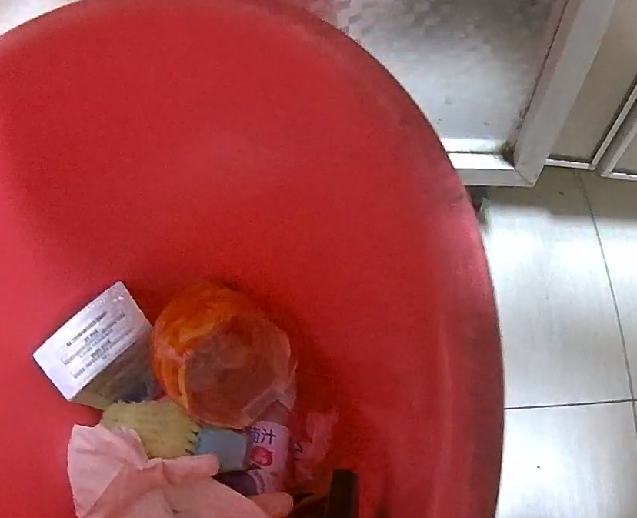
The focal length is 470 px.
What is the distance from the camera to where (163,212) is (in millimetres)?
175

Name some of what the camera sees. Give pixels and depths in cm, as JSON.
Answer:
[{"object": "orange wrapper", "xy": [227, 352], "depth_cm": 16.3}]

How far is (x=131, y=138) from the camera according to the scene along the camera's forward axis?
161 millimetres

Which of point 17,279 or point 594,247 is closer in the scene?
point 17,279

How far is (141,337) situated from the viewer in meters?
0.181

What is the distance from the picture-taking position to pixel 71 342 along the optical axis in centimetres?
18.2

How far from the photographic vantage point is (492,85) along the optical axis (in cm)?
22.8

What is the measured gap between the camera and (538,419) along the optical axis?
0.265 meters

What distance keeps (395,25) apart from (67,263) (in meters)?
0.182

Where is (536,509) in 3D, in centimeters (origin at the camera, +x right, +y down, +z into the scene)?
(13.6, 15.3, 24.0)

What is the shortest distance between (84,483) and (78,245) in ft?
0.334

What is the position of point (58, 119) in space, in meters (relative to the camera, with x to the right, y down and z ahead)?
(-0.099, -0.058, 0.157)

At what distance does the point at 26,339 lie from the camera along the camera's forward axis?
0.192 meters

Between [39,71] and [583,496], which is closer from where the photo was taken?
[39,71]

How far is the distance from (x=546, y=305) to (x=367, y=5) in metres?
0.231

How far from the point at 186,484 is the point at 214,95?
13.6 centimetres

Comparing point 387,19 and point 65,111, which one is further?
point 387,19

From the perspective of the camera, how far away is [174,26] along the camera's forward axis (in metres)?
0.128
